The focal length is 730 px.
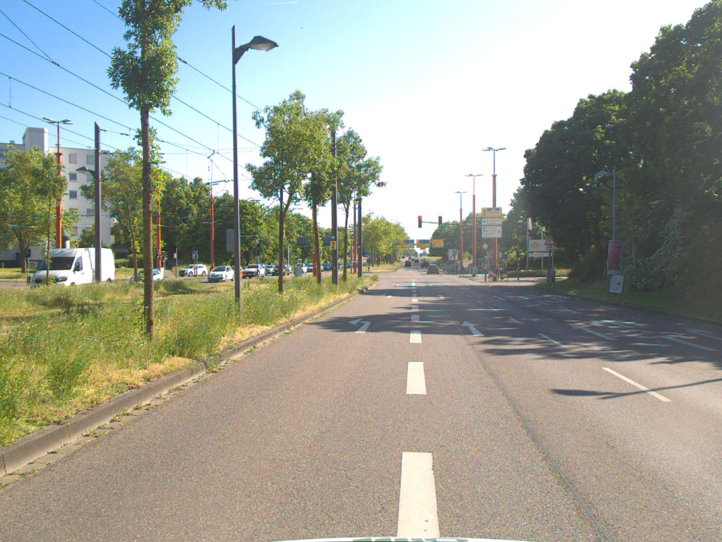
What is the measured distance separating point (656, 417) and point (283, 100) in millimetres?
15886

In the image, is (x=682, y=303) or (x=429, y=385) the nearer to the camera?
(x=429, y=385)

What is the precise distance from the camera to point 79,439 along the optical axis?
636 cm

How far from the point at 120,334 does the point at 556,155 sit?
42859 millimetres

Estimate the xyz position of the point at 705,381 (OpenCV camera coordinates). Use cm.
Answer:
(479, 146, 1006)

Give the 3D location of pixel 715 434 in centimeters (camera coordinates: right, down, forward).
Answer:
(337, 148, 687)

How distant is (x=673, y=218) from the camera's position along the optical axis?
38.3 meters

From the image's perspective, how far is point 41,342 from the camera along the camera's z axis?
997 cm

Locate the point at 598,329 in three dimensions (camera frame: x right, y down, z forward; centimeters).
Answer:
(610, 142, 1867)

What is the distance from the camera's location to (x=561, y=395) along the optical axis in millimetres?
8766

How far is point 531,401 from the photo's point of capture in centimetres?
849

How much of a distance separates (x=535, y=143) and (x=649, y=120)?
20143mm

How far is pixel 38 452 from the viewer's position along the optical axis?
18.8ft

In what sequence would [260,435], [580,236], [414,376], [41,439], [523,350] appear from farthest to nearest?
[580,236] > [523,350] > [414,376] > [260,435] > [41,439]

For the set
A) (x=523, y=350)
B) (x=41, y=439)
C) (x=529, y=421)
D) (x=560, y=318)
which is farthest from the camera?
(x=560, y=318)

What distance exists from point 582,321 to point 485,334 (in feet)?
19.0

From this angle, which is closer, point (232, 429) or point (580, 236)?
point (232, 429)

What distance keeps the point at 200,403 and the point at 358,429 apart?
2095 millimetres

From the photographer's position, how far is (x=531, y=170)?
52.7 meters

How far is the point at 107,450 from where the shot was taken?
6.08m

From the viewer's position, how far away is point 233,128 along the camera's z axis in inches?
630

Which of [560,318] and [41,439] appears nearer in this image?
[41,439]

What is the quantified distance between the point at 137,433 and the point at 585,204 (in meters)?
51.5
